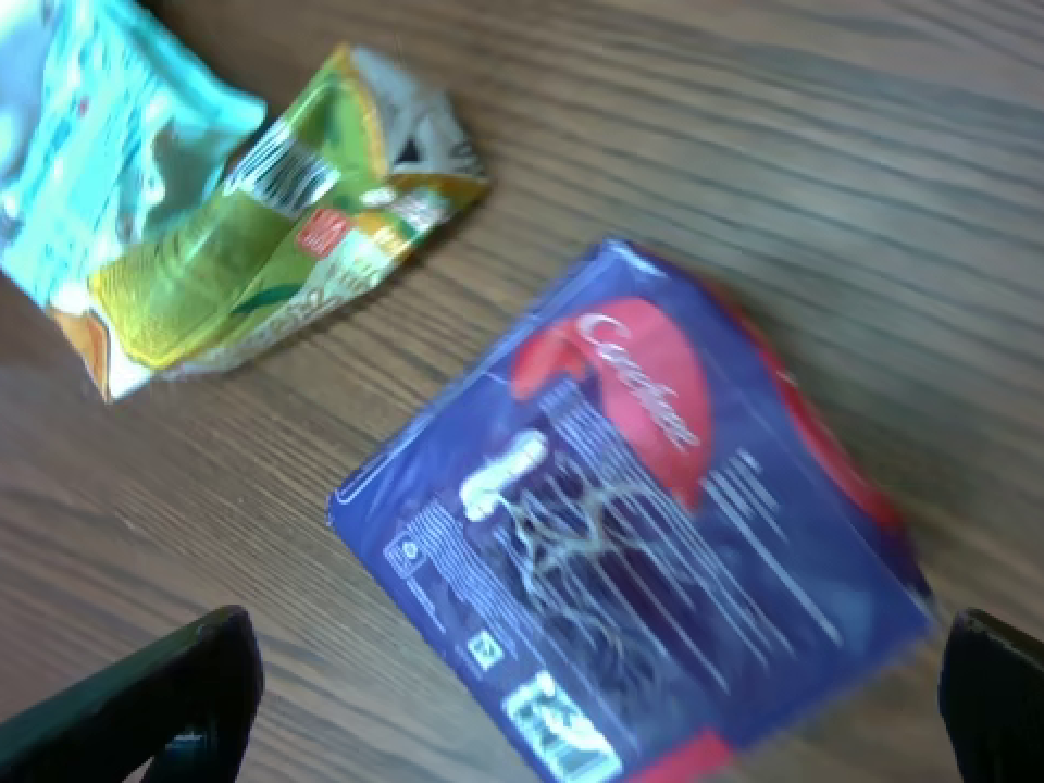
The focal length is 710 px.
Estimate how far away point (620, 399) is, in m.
0.17
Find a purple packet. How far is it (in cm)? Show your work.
Location: (625, 533)
Edges: (485, 358), (787, 724)
Size in pixels = sqrt((787 - 485)**2 + (724 - 358)**2) = 475 px
Actual size ~ 11.9 cm
Depth = focal length * actual size / size in pixels = 710 * 11.9 / 475 = 17.8 cm
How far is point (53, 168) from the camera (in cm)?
24.1
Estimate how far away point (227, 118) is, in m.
0.23
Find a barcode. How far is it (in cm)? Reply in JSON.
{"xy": [570, 747], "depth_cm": 18.6}
